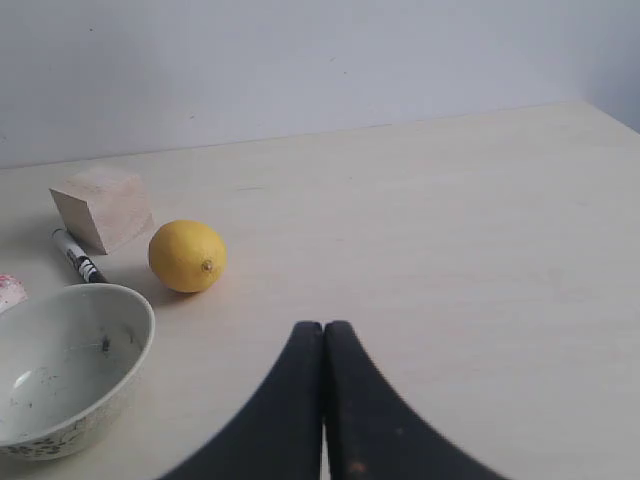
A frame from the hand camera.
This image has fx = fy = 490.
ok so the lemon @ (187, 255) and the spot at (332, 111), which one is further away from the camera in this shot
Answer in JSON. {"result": "spot at (332, 111)"}
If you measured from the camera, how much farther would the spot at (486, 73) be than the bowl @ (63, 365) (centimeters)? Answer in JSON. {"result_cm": 32.0}
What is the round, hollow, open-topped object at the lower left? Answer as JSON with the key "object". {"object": "bowl"}
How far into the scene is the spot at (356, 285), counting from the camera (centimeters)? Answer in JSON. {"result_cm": 40.6}
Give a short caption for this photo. Small objects on a pale tabletop
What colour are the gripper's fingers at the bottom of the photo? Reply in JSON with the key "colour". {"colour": "black"}
